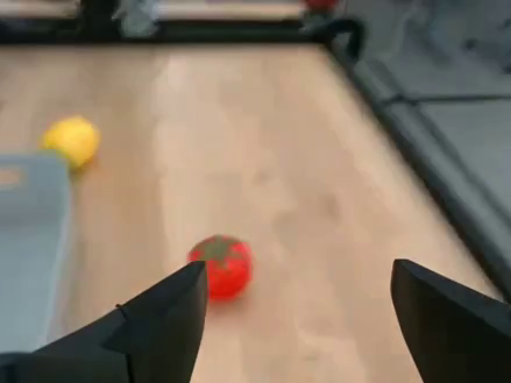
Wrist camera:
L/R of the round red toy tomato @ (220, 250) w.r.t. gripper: Left.
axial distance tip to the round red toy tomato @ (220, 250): 0.17 m.
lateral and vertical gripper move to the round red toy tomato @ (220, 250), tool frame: Left 0.04 m, down 0.08 m.
